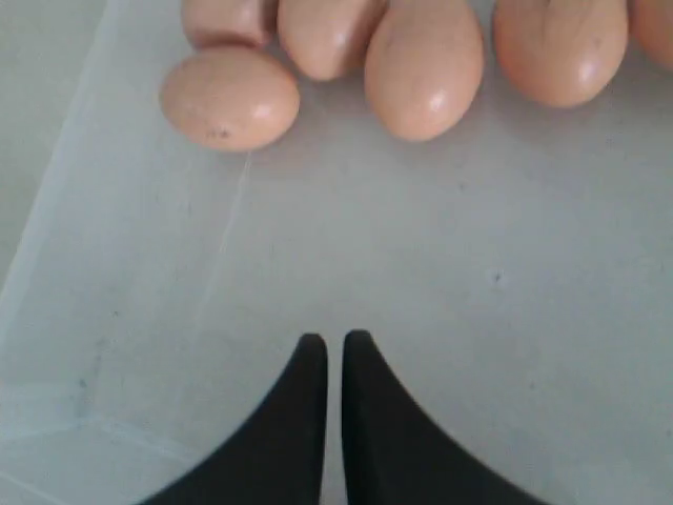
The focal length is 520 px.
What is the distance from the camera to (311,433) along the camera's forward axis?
0.08 metres

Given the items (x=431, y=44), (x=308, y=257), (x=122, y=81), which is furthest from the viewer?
(x=122, y=81)

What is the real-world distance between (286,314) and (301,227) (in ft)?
0.12

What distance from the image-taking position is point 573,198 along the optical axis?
196 mm

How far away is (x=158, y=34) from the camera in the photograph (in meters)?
0.27

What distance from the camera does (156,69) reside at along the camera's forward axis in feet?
0.88

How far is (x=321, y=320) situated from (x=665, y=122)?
0.492ft

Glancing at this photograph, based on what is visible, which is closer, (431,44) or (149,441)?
(431,44)

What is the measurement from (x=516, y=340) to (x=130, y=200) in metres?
0.18

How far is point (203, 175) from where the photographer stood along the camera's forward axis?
244 millimetres

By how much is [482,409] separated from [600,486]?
0.142 feet

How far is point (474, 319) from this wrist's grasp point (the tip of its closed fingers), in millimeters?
93

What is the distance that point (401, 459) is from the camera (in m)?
0.07

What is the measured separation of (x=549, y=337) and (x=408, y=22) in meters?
0.12

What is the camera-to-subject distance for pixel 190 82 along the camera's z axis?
20.2 cm

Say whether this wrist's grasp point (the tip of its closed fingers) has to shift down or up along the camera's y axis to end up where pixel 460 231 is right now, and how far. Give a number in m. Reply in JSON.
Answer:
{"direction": "up", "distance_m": 0.032}

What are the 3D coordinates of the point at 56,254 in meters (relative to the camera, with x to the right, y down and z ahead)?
(-0.137, 0.011, 0.258)

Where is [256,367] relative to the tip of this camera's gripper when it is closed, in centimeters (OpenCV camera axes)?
(-3.2, 2.4, 9.5)

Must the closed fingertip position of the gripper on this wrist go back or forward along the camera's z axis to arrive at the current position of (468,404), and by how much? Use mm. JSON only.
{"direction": "forward", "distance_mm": 70}

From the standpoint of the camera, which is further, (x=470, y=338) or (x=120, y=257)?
(x=120, y=257)

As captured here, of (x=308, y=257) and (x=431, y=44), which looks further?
(x=308, y=257)

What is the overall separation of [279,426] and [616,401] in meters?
0.14

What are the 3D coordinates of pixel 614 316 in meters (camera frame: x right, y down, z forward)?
(0.098, 0.030, 0.183)

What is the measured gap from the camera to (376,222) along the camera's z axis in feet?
0.70

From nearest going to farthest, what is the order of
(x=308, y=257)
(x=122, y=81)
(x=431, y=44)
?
(x=431, y=44) < (x=308, y=257) < (x=122, y=81)

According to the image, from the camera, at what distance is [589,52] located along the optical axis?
165 mm

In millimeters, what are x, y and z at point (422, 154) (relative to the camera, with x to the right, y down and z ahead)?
(36, -32, 216)
